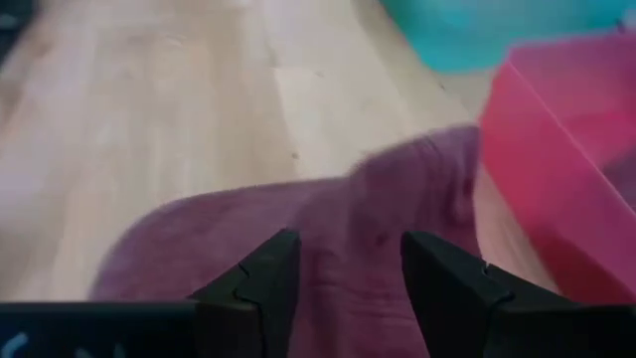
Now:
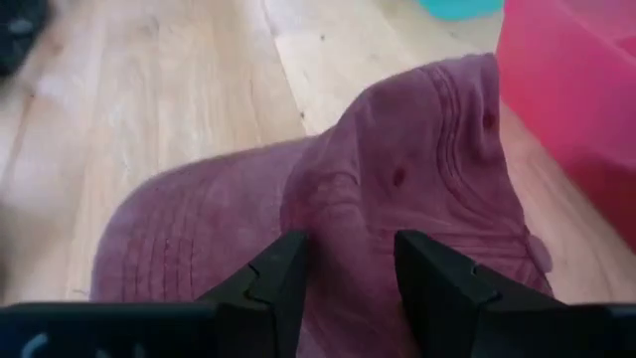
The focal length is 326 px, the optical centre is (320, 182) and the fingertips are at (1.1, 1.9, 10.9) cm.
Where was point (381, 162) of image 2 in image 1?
[367, 226]
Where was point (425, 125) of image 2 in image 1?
[410, 195]
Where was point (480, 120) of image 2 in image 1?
[459, 191]
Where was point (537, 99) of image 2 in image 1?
[511, 170]
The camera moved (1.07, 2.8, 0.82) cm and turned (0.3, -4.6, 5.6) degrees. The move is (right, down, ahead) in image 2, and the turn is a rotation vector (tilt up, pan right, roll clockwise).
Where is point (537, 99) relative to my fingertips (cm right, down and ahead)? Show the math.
In image 1: (511, 170)
Lens distortion: small
With the camera's turn undone = (511, 170) rotated by (-0.3, 4.6, -5.6) degrees = (546, 150)
Parallax in y = 150 - 99 = 51 px
Pixels from centre = 150 - 182 = -32 px
Depth = (focal length * move down - pixels from centre * move ahead) / parallax = (326 * 2.8 - (-32) * 0.82) / 51 = (912.8 - (-26.24)) / 51 = 939.04 / 51 = 18.4 cm
Right of the camera ≈ 12.4 cm
Down from the camera ≈ -4.7 cm
Offset = (right, down, depth) - fingertips = (12.4, -4.7, 18.4) - (1.1, 1.9, 10.9) = (11.3, -6.6, 7.5) cm
Is that point where the fingertips would close? no
